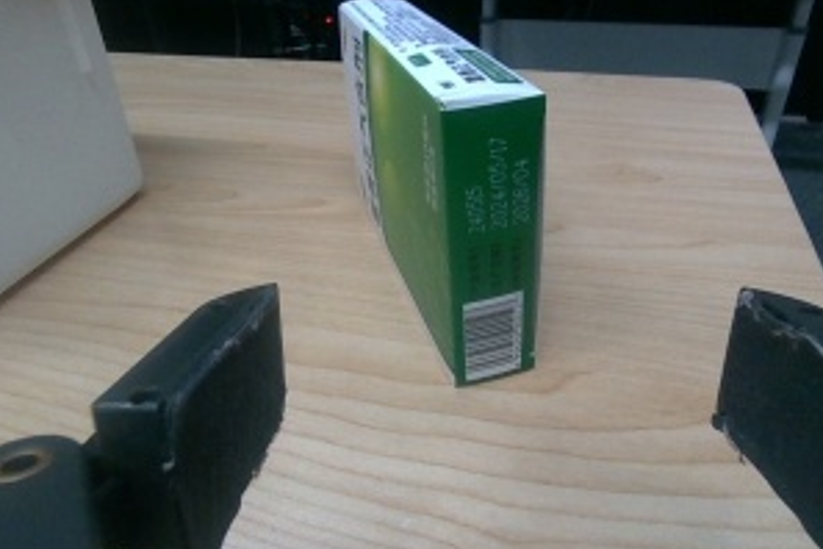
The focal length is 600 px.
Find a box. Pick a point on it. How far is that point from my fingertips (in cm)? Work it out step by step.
Where the fingertips would meet: at (490, 331), depth ≈ 11.2 cm
Box: at (450, 112), depth ≈ 14.1 cm
Ahead = object depth − fingertip depth = 14.1 − 11.2 = 2.9 cm
Right of the fingertips ≈ -0.7 cm
Down from the fingertips ≈ -5.0 cm
Distance = √(ahead² + right² + down²) = √(2.9² + (-0.7)² + (-5.0)²) = 5.8 cm
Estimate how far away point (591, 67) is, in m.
1.64
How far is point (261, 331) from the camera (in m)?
0.09
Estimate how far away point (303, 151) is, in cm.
35.7
